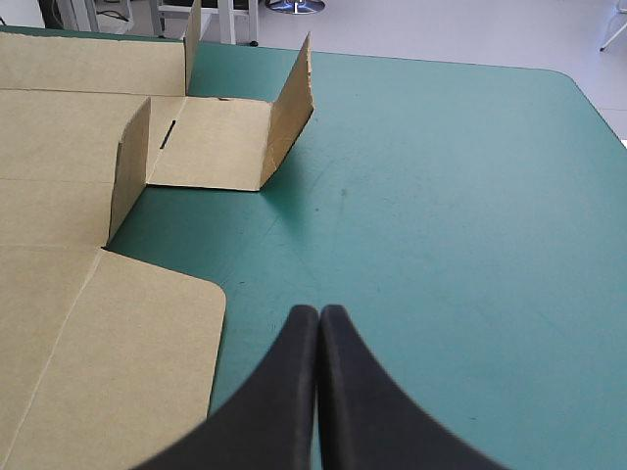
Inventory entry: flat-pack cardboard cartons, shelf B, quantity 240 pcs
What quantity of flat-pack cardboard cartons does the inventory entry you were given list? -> 240 pcs
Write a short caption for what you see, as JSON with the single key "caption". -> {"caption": "Unfolded brown cardboard on a green table, seen past dark gripper fingers"}
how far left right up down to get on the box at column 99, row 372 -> 5.1 in to the left; 4.7 in down
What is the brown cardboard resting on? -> The brown cardboard is resting on the green tabletop.
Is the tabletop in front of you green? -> Yes, it is.
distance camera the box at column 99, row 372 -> 11.5 in
